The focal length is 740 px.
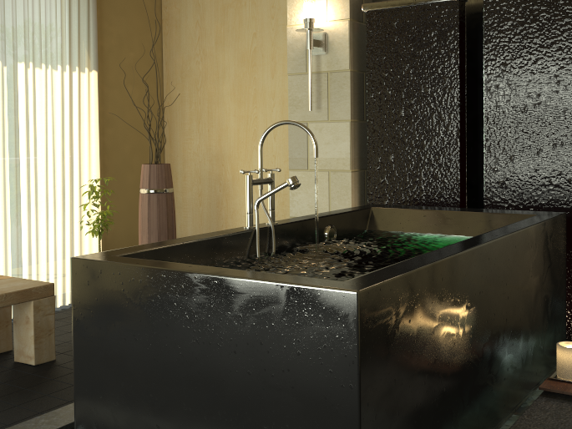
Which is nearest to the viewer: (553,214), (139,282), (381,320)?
(381,320)

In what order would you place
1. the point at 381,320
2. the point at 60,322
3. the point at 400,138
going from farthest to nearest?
the point at 60,322
the point at 400,138
the point at 381,320

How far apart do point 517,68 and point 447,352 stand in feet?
6.95

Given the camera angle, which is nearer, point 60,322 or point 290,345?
point 290,345

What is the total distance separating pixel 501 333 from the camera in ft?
9.24

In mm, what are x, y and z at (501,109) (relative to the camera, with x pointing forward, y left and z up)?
(4011, -1177, 572)

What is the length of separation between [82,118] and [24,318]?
174 centimetres

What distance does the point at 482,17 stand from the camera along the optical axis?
4.30 metres

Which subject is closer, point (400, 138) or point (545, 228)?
point (545, 228)

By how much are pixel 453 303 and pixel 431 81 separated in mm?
2129

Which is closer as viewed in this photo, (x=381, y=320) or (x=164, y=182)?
(x=381, y=320)

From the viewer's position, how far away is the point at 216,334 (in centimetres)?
212

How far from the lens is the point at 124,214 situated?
5.52 m

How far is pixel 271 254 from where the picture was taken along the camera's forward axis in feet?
10.5

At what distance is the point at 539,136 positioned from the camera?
3914 millimetres

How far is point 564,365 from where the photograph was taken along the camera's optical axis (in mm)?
2725

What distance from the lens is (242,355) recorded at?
2.08m

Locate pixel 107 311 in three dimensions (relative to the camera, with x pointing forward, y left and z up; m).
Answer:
(2.37, 0.56, -0.31)

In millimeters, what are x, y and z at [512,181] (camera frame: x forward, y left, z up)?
(4015, -1230, 180)

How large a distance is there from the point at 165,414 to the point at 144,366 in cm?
16

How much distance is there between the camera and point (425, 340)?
87.1 inches

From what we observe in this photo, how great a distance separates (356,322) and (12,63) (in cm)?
356

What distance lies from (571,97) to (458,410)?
80.5 inches
